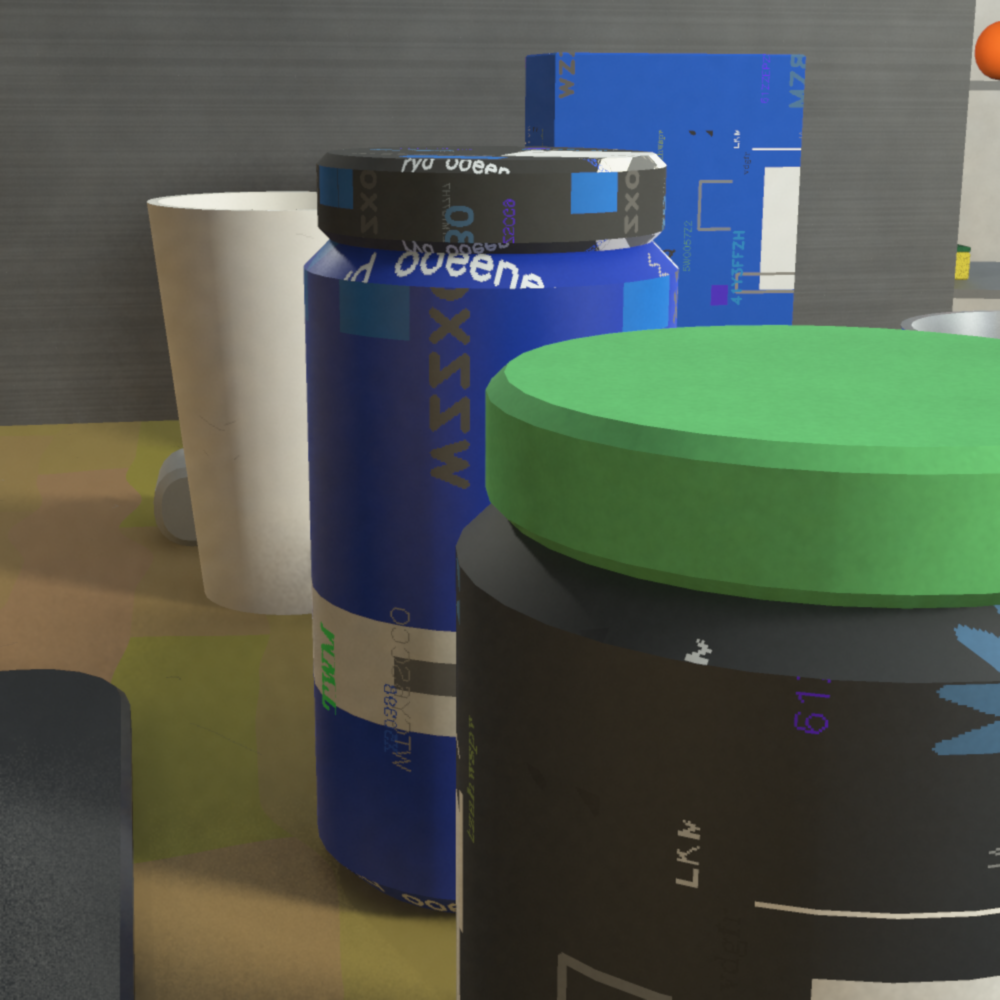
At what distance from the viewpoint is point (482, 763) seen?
0.559ft

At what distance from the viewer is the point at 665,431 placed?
5.80 inches

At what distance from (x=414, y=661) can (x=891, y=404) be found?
0.134 metres

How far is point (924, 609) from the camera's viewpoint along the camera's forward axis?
0.473ft

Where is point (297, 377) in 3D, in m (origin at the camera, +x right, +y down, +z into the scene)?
(-0.055, -0.033, 0.433)

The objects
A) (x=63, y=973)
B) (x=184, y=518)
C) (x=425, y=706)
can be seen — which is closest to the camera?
(x=63, y=973)

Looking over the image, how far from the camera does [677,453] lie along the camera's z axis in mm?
145

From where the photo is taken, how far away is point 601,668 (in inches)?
5.94

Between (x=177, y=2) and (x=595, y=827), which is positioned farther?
(x=177, y=2)

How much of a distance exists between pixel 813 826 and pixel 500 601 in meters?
0.038

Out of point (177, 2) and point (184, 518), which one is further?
point (177, 2)

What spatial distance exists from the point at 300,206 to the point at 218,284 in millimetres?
70

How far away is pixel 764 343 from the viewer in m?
0.196

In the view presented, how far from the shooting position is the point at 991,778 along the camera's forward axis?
14.4 cm

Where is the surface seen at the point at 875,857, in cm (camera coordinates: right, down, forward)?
(3.4, 3.2, 14.5)

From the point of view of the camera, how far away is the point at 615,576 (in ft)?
0.506

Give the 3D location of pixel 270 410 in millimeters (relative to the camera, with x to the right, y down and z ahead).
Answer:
(-62, -24, 436)

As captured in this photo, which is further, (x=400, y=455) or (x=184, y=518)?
(x=184, y=518)

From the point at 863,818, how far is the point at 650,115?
507 mm

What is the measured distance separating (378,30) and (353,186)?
1.832 feet

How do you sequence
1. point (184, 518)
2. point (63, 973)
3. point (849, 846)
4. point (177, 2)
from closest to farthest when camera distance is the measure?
point (849, 846) < point (63, 973) < point (184, 518) < point (177, 2)

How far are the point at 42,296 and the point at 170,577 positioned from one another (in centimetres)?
35.2

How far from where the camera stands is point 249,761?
0.358 meters
